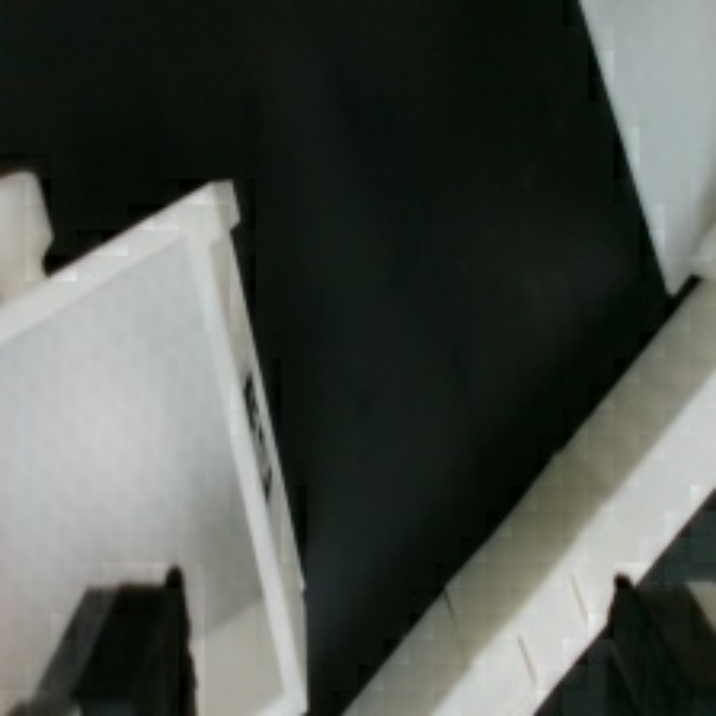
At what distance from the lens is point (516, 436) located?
0.187 meters

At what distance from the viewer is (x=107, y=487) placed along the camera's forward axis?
0.555 feet

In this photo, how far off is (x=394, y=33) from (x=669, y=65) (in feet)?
0.329

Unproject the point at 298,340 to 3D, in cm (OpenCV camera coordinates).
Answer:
(-2.2, -0.2, 17.1)

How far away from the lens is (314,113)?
16.4cm

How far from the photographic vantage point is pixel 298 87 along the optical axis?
162mm

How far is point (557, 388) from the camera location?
0.187 m

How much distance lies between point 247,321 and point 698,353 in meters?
0.157

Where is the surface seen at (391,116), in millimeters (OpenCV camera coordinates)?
(9, -44, 168)

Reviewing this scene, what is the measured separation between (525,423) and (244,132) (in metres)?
0.115

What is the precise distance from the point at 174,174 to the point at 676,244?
0.179 metres

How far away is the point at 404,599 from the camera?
188 mm

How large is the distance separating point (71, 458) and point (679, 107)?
0.728 ft

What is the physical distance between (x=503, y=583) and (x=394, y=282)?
70 millimetres

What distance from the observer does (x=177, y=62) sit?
15.7 cm

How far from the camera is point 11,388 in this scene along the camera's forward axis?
6.37 inches

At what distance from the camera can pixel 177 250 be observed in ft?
0.537

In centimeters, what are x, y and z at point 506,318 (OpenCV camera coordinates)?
(5.1, -0.7, 18.1)
